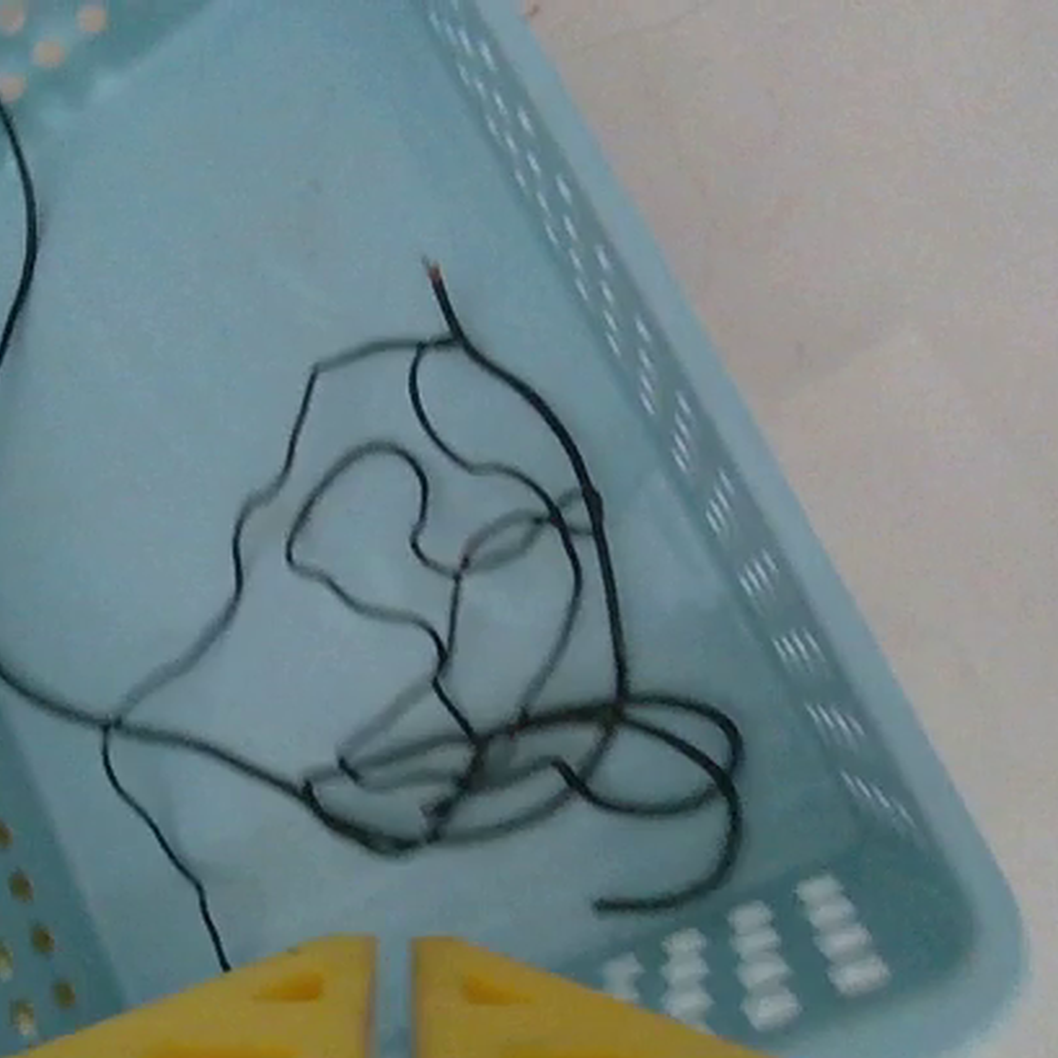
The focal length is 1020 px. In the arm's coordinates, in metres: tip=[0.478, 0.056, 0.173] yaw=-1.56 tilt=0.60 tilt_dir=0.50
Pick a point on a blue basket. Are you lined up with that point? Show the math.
Blue basket: at (257, 166)
Going straight down, the gripper lands at: (590, 800)
Error right in the image ≈ -0.085 m
Error up in the image ≈ 0.163 m
Image right, in the arm's axes = (cos(yaw), sin(yaw)) = (cos(-1.56), sin(-1.56)) = (0.011, -1.000)
Image up, in the arm's axes = (-sin(yaw), cos(yaw)) = (1.000, 0.011)
Move = error right * image right + error up * image up = -0.085 * (0.011, -1.000) + 0.163 * (1.000, 0.011) = (0.162, 0.087) m
Goal = tip + move = (0.478, 0.056) + (0.162, 0.087) = (0.640, 0.143) m
Length of the move = sqrt(0.162^2 + 0.087^2) = 0.184 m
Lined up (within 0.02 m)? 0.184 >= 0.02, so no
